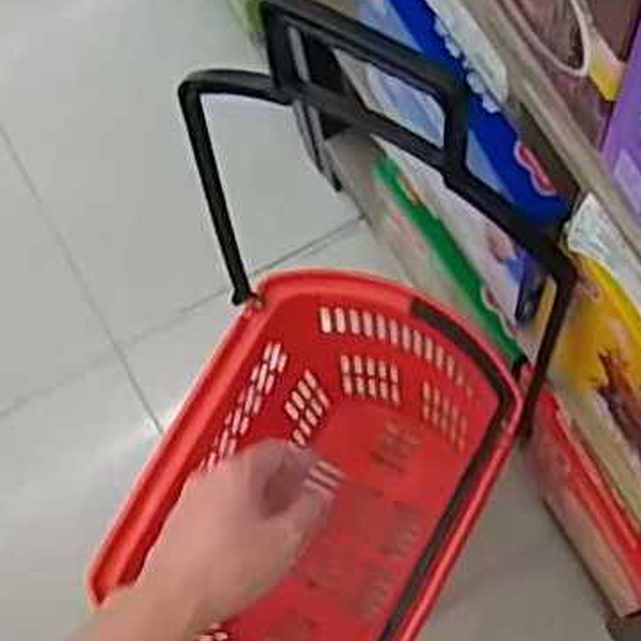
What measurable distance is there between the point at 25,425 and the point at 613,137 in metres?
1.39

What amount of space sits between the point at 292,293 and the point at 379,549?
438 mm

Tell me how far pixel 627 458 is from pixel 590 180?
1.141 feet

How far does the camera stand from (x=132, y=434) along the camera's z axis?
5.830 ft

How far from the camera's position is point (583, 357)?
0.86 meters

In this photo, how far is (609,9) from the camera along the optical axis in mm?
504

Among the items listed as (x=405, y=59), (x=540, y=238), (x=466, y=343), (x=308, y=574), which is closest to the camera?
(x=405, y=59)

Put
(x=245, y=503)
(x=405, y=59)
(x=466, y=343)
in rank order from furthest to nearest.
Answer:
(x=466, y=343) > (x=405, y=59) > (x=245, y=503)

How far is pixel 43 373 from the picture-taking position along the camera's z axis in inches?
69.38

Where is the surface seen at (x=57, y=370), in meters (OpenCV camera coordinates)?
(-0.427, 0.085, 1.758)

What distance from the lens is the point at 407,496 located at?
1.43 meters

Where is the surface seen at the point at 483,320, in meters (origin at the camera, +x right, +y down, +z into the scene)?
(0.175, 0.000, 1.105)

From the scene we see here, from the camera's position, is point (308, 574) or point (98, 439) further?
point (98, 439)

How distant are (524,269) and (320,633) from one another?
748 millimetres

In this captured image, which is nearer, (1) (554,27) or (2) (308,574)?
(1) (554,27)

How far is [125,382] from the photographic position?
176.6cm

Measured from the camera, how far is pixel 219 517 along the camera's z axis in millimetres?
542

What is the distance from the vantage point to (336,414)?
1425 mm

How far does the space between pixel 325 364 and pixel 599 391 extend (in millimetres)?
534

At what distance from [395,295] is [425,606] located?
349 millimetres

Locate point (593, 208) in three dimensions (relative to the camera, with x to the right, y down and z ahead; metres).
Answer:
(0.160, -0.066, 0.604)

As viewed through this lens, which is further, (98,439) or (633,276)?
(98,439)

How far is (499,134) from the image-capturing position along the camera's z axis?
0.77 meters
